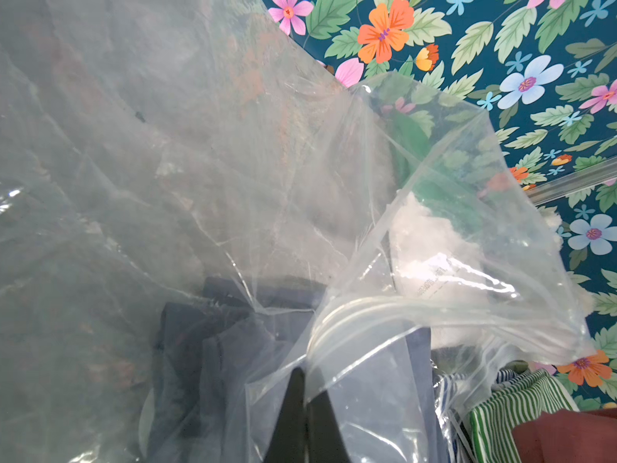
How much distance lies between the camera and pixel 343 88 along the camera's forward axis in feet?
1.320

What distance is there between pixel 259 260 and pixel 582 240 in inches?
30.77

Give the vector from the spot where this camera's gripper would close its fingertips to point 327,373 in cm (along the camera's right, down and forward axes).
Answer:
(0.9, 2.6, 5.3)

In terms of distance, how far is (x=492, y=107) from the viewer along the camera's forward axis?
0.463 meters

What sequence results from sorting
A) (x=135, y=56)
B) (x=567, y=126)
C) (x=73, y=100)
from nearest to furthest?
(x=73, y=100) < (x=135, y=56) < (x=567, y=126)

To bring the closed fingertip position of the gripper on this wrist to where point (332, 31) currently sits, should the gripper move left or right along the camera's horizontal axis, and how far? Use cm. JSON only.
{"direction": "right", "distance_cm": 3.2}

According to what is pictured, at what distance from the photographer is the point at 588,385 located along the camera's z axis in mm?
536

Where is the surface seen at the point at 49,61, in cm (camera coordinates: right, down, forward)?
(-15.7, -9.7, 15.9)

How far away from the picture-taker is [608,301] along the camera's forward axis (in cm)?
53.8

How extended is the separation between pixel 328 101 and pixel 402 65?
0.146 metres

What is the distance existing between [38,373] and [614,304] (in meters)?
0.874

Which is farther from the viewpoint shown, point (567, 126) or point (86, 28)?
point (567, 126)

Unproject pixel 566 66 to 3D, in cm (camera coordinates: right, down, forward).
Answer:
(40.6, -24.2, 39.9)

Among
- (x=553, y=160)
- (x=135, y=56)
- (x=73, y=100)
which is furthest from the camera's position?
(x=553, y=160)

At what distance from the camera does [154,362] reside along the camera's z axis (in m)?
0.146

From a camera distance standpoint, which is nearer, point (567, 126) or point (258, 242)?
point (258, 242)

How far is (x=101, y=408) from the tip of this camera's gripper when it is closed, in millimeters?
112

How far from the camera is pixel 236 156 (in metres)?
0.224

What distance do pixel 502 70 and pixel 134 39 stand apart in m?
0.498

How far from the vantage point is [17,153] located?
0.137 meters

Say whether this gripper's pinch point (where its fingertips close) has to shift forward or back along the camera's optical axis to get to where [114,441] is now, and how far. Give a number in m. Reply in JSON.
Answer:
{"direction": "forward", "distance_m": 0.032}

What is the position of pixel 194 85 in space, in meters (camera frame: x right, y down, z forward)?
(-0.096, -0.115, 0.220)

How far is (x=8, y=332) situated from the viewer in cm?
11.7

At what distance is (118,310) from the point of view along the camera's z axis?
0.469 ft

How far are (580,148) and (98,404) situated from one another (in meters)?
0.838

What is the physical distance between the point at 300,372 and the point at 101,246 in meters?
0.133

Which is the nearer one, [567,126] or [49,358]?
[49,358]
